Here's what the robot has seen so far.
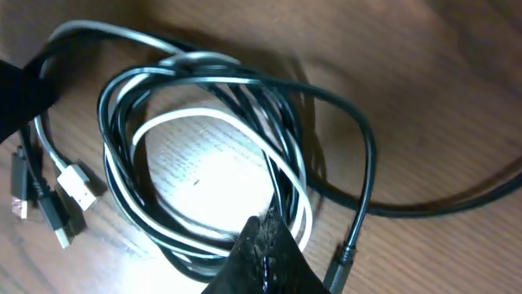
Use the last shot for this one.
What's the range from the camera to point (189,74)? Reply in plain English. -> Around 12.3 cm.
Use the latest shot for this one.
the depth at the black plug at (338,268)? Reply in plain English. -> 14.4 cm, roughly.
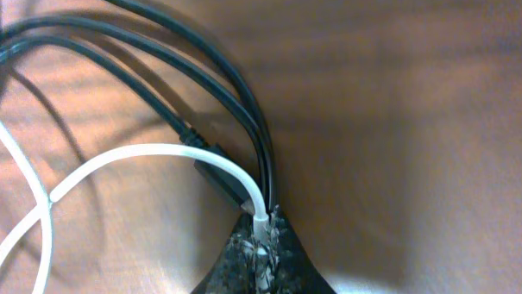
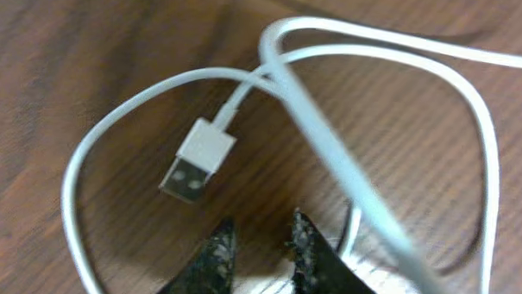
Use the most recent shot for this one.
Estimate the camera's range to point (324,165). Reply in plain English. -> Point (324,165) sits about 9.7 cm away.
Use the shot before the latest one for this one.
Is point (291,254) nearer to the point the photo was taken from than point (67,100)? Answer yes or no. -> Yes.
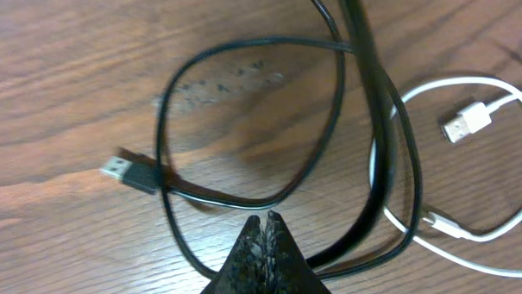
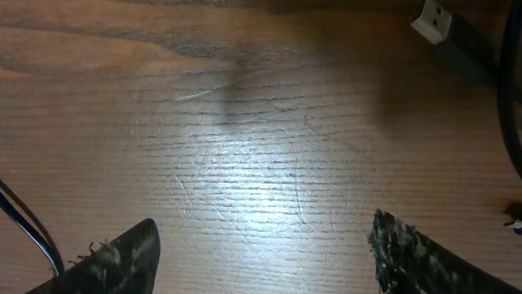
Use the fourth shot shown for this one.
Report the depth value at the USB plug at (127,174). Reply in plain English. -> About 16.5 cm.
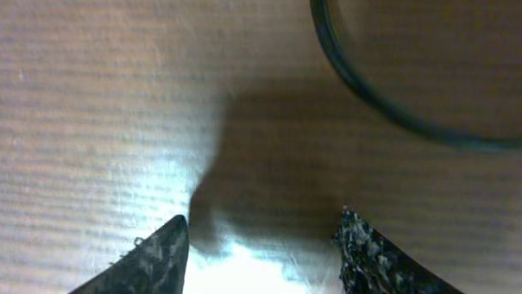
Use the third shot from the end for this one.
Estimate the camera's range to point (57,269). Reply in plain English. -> 17.0 cm.
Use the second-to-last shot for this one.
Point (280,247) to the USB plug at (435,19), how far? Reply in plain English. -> Somewhere around 12.8 cm.
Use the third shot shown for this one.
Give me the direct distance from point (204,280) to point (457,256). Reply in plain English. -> Around 9.1 cm, point to point.
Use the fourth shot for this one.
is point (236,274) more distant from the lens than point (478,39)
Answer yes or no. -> No.
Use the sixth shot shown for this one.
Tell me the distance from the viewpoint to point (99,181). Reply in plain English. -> 10.1 cm, roughly.
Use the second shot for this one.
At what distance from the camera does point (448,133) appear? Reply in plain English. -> Approximately 9.0 cm.
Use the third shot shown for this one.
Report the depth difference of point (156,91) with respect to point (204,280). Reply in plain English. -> 3.3 cm, approximately.
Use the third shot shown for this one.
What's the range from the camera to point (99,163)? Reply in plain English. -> The depth is 9.6 cm.
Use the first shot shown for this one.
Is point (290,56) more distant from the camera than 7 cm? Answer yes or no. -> Yes.
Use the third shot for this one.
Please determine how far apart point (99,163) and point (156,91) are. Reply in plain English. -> My estimate is 3.2 cm.
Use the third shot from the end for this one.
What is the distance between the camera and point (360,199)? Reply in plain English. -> It's about 16.9 cm away.
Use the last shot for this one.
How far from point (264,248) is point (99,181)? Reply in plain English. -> Roughly 6.5 cm in a straight line.
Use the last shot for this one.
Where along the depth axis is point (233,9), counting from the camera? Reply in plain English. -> Approximately 8.9 cm.
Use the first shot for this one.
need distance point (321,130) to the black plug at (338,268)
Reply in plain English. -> ~7.2 cm
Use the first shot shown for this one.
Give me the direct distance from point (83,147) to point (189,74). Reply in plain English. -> Somewhere around 8.8 cm.
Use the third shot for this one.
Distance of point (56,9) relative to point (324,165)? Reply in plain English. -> 10.5 cm
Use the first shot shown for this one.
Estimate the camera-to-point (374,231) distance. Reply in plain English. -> Estimated at 14.3 cm.
